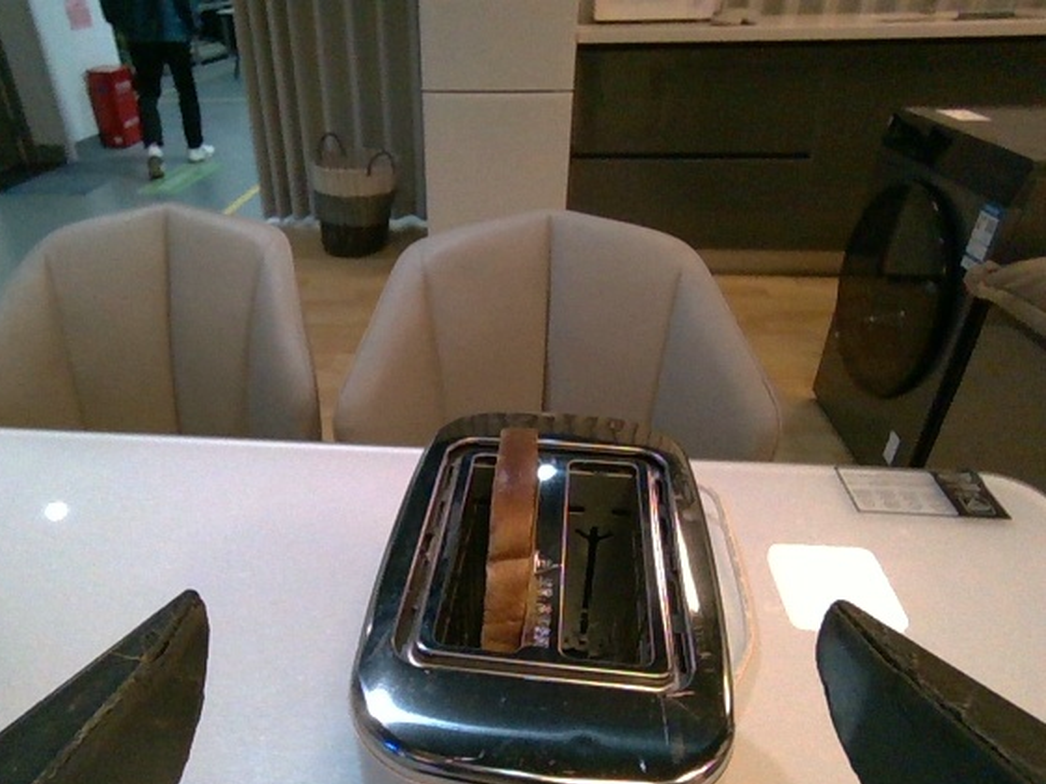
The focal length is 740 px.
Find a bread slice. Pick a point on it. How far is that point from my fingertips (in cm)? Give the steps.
Where the fingertips would meet: pixel (509, 622), depth: about 10.0 cm
Bread slice: pixel (510, 540), depth: about 31.0 cm
Forward = object depth - fingertip depth = 31.0 - 10.0 = 21.0 cm
Right of the fingertips: about 1.7 cm
Down from the fingertips: about 1.3 cm
Total distance = sqrt(forward^2 + right^2 + down^2) = sqrt(21.0^2 + 1.7^2 + 1.3^2) = 21.1 cm
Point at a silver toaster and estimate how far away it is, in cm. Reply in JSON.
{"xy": [553, 652], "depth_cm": 29.7}
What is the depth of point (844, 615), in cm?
9.5
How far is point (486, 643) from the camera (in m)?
0.322
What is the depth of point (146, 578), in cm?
61.3
